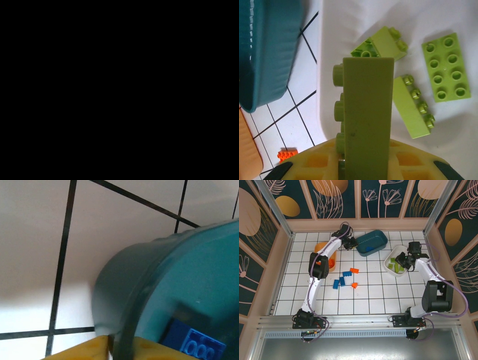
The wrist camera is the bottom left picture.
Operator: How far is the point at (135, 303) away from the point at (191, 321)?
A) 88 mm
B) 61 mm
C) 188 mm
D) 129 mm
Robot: D
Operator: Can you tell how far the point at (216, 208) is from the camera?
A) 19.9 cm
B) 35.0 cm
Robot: A
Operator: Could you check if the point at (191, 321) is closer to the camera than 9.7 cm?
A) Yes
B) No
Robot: B
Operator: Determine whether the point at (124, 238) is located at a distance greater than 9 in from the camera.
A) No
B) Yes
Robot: A
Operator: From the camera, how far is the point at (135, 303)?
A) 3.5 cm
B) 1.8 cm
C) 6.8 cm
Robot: C
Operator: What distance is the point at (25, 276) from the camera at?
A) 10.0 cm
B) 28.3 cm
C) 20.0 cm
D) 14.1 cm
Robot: A
